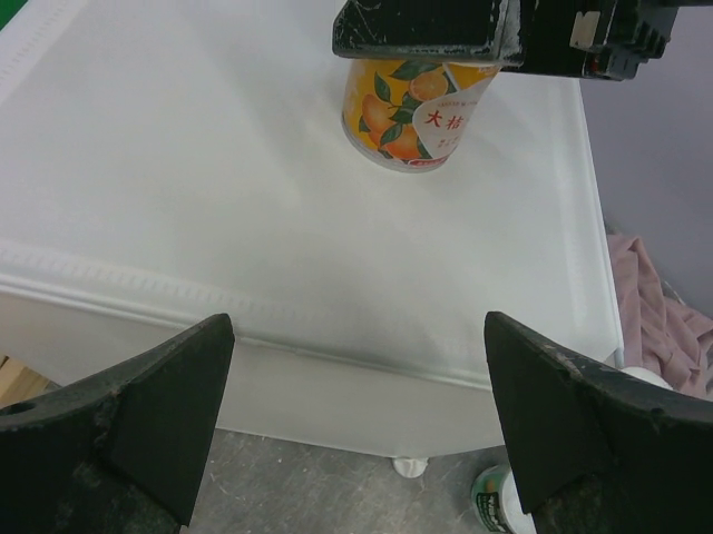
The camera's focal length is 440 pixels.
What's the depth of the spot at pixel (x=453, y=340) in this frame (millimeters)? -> About 176 millimeters
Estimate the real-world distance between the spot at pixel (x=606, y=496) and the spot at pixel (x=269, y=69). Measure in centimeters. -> About 23.1 centimeters
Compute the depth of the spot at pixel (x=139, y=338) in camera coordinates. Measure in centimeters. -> About 17.5 centimeters
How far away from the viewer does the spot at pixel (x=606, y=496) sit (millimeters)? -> About 70 millimeters
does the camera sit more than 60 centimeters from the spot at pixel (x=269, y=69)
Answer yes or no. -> No
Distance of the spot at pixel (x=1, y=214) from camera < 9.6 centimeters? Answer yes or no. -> No
